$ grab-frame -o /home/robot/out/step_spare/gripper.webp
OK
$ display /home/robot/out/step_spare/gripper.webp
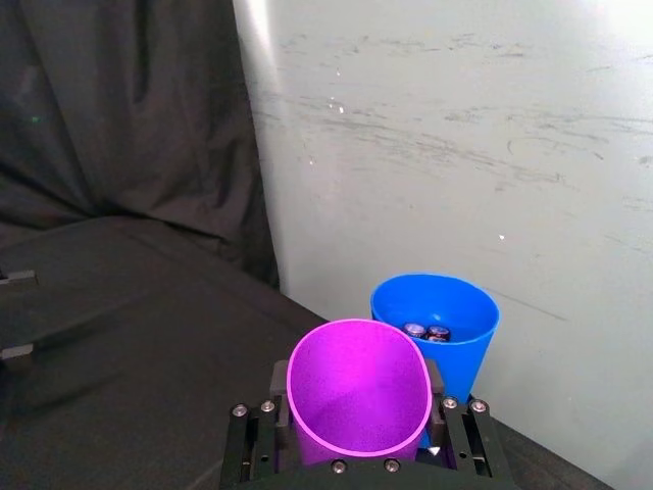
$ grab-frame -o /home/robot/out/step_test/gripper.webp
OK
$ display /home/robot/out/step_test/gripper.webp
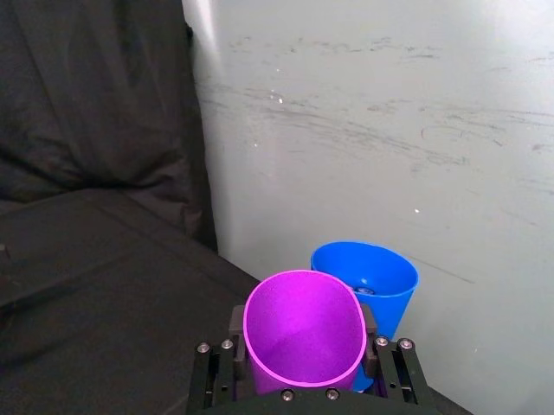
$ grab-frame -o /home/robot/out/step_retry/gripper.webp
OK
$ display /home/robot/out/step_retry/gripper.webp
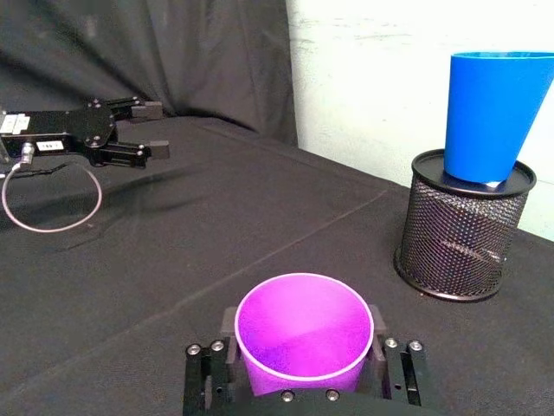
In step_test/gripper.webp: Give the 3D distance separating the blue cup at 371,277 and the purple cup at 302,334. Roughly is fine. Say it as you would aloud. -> six inches
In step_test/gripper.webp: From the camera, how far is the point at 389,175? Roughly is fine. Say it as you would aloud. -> twenty-three inches
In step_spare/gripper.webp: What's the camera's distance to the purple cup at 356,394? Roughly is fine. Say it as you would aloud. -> seven inches
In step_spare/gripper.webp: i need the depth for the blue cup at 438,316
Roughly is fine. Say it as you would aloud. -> nine inches
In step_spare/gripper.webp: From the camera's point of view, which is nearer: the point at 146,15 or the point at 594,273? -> the point at 594,273
